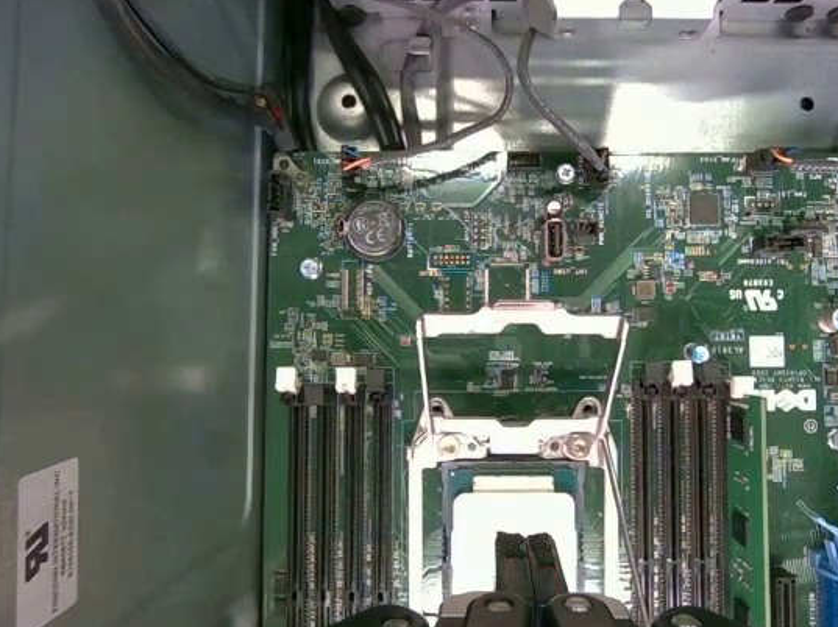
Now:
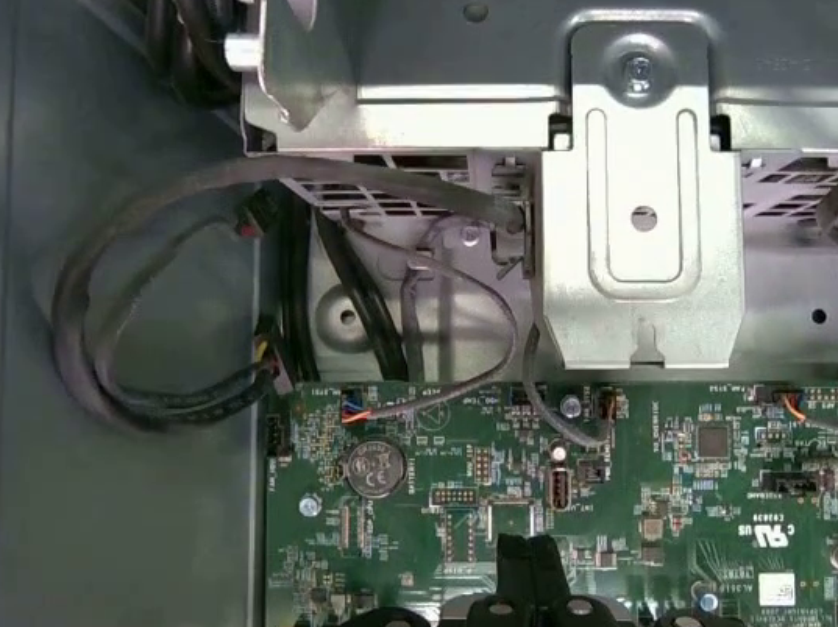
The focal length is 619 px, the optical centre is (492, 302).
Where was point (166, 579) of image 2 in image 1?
[172, 253]
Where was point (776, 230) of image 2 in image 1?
[765, 26]
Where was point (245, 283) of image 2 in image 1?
[250, 43]
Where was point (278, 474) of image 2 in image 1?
[280, 240]
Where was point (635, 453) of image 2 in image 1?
[628, 219]
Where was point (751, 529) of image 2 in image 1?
[741, 293]
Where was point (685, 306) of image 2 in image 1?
out of view
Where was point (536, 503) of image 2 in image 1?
[531, 266]
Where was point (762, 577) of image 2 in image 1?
[752, 340]
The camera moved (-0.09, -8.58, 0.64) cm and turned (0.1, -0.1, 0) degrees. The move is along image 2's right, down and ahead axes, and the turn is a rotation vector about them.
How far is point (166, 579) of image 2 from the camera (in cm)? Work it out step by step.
Match in image 1: (172, 253)
Lens distortion: small
Without the rotation = (172, 253) rotated by (-0.1, 0.1, 0) degrees = (173, 254)
Disparity in y = 254 - 579 = -325 px
Pixels from centre = 254 - 302 = -48 px
Depth = (focal length × move down - pixels from centre × move ahead) / disparity = (619 × (-8.58) - (-48) × 0.64) / (-325) = (-5311.02 - (-30.72)) / (-325) = -5280.3 / (-325) = 16.2 cm
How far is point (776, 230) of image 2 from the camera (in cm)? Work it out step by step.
Match in image 1: (765, 26)
Lens distortion: small
Without the rotation = (765, 26) rotated by (-0.1, 0.1, 0) degrees = (766, 27)
Disparity in y = 27 - 230 = -203 px
Pixels from centre = 27 - 302 = -275 px
Depth = (focal length × move down - pixels from centre × move ahead) / disparity = (619 × (-8.58) - (-275) × 0.64) / (-203) = (-5311.02 - (-176)) / (-203) = -5135.02 / (-203) = 25.3 cm
